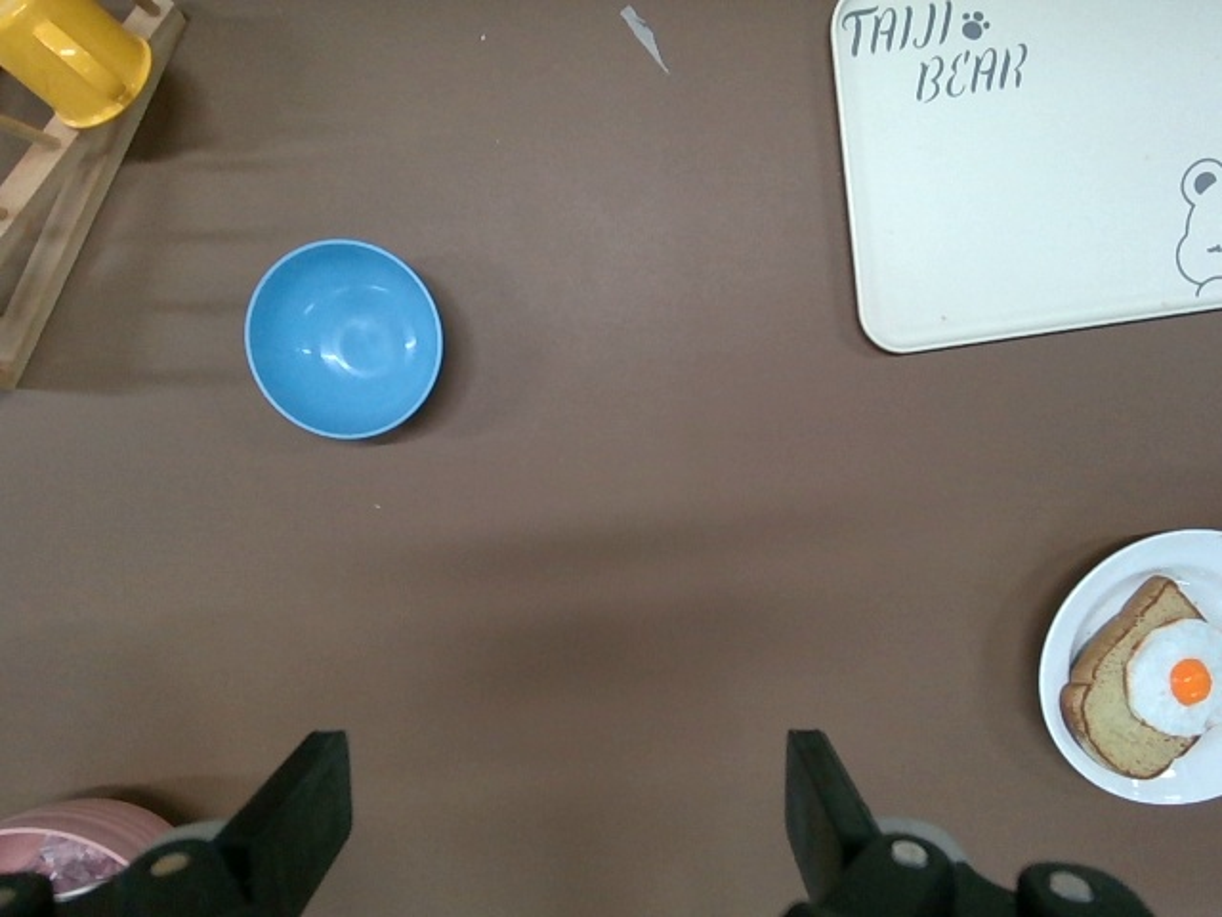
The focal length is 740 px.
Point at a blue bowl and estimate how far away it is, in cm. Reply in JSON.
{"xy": [340, 319], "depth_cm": 54.6}
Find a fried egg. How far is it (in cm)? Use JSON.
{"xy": [1173, 673], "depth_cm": 54.4}
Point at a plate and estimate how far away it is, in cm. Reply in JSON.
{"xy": [1186, 554], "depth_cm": 56.0}
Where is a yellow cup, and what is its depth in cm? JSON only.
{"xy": [65, 48], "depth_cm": 44.1}
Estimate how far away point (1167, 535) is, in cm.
55.3
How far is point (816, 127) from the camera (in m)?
0.543
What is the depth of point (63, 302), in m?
0.554
